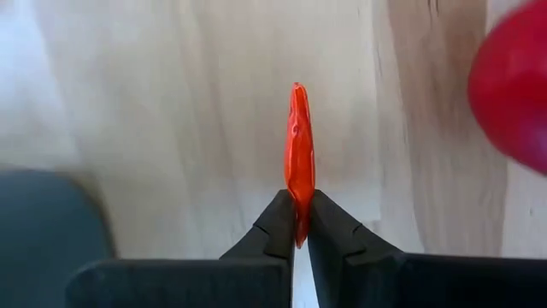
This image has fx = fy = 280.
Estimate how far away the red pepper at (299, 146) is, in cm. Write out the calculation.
True size ≈ 5.8 cm
Opposite edges: (299, 84), (299, 247)
Apparent size = 247 − 84 = 163 px
Depth = focal length × true size ÷ apparent size = 280 × 5.8 ÷ 163 = 10.0 cm
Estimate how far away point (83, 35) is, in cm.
11.4
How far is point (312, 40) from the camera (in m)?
0.111
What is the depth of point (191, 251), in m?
0.136
